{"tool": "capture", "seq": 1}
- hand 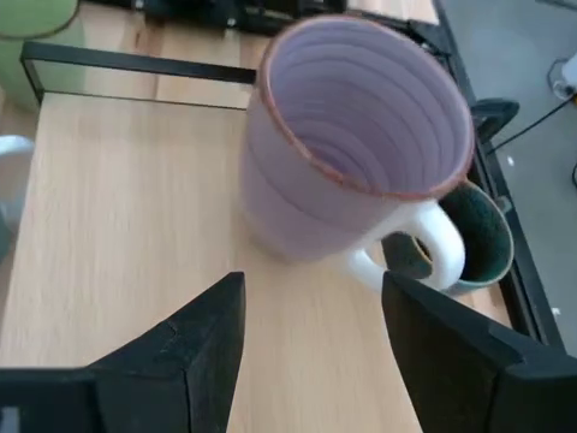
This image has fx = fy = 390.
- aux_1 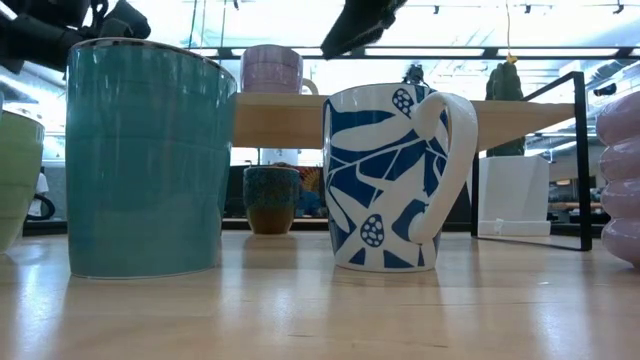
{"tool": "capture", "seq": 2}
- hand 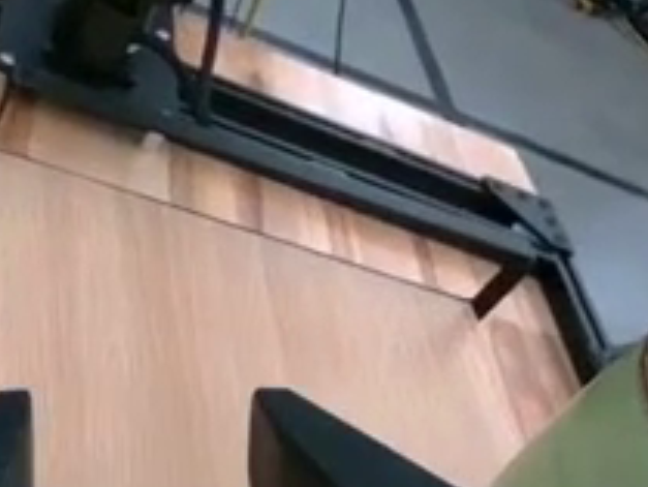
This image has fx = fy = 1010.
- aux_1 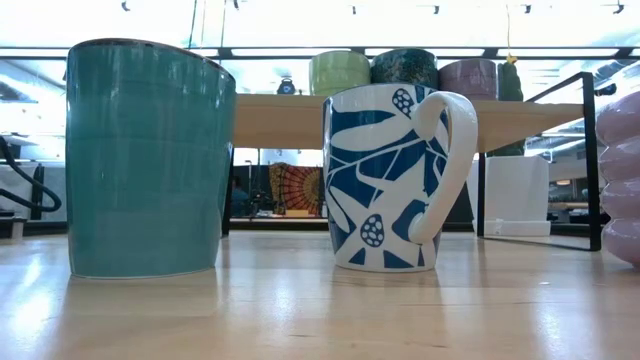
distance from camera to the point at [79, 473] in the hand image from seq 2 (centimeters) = 25.0
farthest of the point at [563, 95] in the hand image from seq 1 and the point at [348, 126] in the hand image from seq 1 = point at [563, 95] in the hand image from seq 1
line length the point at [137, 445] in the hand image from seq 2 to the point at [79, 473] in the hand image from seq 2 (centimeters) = 2.2
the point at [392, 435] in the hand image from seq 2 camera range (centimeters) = 33.0
